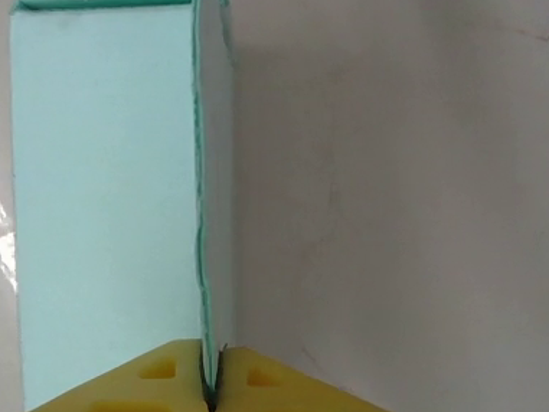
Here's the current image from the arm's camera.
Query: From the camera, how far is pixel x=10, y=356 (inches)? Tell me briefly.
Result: 8.7 inches.
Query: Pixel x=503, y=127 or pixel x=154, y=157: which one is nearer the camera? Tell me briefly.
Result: The closer one is pixel x=154, y=157.
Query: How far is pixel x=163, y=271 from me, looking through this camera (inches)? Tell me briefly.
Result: 4.2 inches or so.
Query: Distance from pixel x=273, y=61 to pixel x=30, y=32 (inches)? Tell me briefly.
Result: Somewhere around 4.6 inches.
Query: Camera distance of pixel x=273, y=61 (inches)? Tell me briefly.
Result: About 8.1 inches from the camera.
